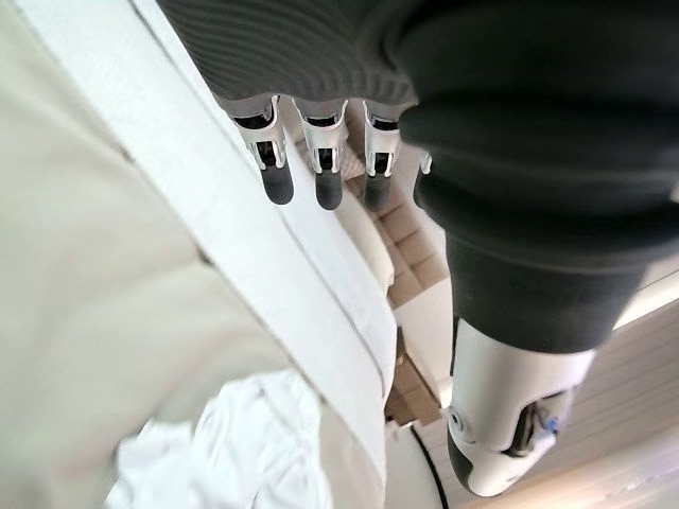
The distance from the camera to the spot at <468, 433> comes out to 13.0 cm.
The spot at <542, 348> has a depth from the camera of 8.3 cm.
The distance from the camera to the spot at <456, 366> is 11.7 cm.
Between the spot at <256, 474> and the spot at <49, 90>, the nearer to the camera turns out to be the spot at <256, 474>.
